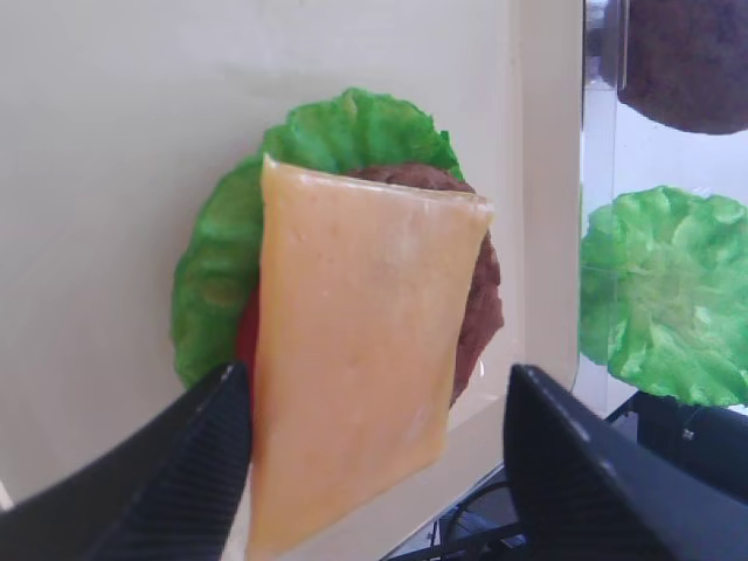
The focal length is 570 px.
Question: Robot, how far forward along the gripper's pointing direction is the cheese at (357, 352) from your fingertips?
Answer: 0.5 inches

